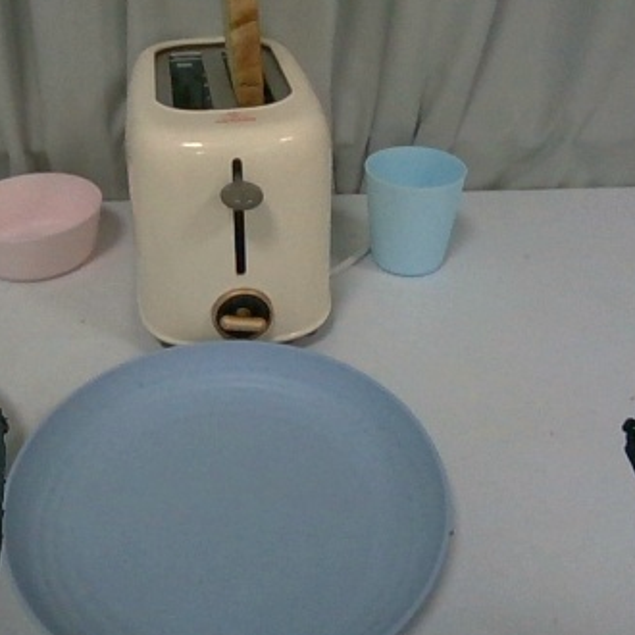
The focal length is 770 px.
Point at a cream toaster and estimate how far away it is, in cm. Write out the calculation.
Position in the image: (231, 183)
Opposite edges: (131, 193), (329, 186)
Apparent span = sqrt((329 - 131)^2 + (193 - 186)^2) = 198 px
True span ≈ 12.5 cm
Distance from the camera = focal length * true span / apparent span = 770 * 12.5 / 198 = 48.6 cm
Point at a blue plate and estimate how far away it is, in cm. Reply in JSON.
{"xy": [228, 520], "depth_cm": 40.0}
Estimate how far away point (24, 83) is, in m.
0.647
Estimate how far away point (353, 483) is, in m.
0.417
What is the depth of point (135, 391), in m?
0.472
